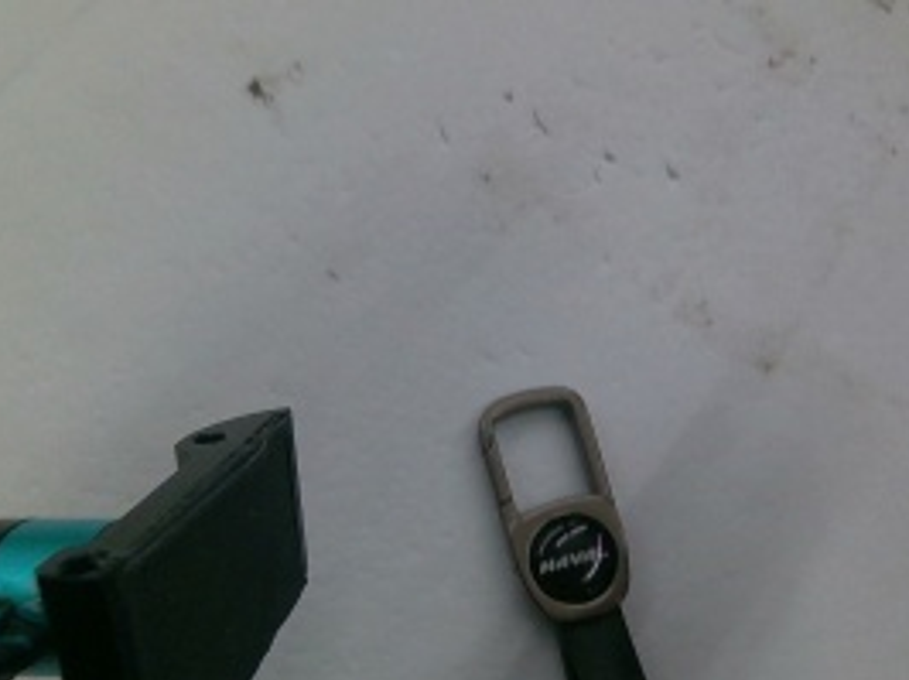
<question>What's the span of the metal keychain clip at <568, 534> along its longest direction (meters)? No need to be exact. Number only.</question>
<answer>0.04</answer>
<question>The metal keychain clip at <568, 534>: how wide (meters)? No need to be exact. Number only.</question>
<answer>0.02</answer>
